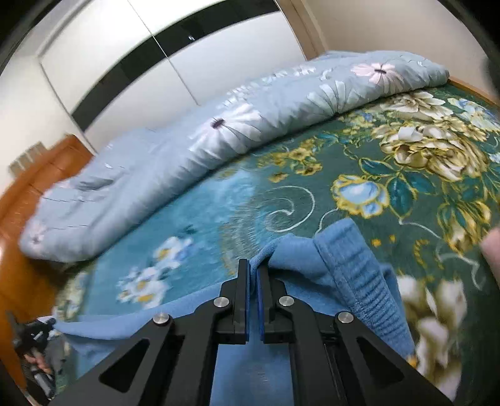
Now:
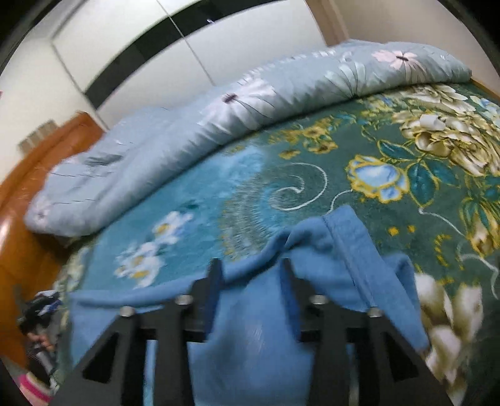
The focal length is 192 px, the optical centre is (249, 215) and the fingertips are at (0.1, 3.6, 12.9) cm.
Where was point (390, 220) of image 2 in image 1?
[372, 233]
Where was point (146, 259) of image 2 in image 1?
[149, 283]
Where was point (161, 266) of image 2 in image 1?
[167, 289]
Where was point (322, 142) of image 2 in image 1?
[308, 164]
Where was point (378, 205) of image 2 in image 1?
[361, 220]
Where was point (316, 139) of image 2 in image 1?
[302, 161]
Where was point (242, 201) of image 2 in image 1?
[238, 225]
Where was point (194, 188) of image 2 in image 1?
[190, 213]
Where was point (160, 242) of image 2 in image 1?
[162, 267]
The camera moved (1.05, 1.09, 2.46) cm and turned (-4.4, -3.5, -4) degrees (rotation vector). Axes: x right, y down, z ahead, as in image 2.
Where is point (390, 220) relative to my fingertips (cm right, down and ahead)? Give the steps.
In image 1: (372, 233)
Lens distortion: too large to triangulate
Depth by eye ≈ 14.3 cm
Right of the camera ≈ 13.0 cm
Down from the camera ≈ 0.5 cm
From the fingertips = (right, down, depth) − fingertips = (13.0, 0.5, 14.3) − (0.1, 3.6, 12.9) = (12.9, -3.1, 1.4) cm
Is that point where the fingertips would close? no
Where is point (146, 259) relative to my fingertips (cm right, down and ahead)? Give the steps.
In image 1: (149, 283)
Lens distortion: too large to triangulate
Depth by eye ≈ 28.7 cm
Right of the camera ≈ -17.6 cm
Down from the camera ≈ 7.6 cm
From the fingertips = (right, down, depth) − fingertips = (-17.6, 7.6, 28.7) − (0.1, 3.6, 12.9) = (-17.7, 4.0, 15.8) cm
Is that point where the fingertips would close? no
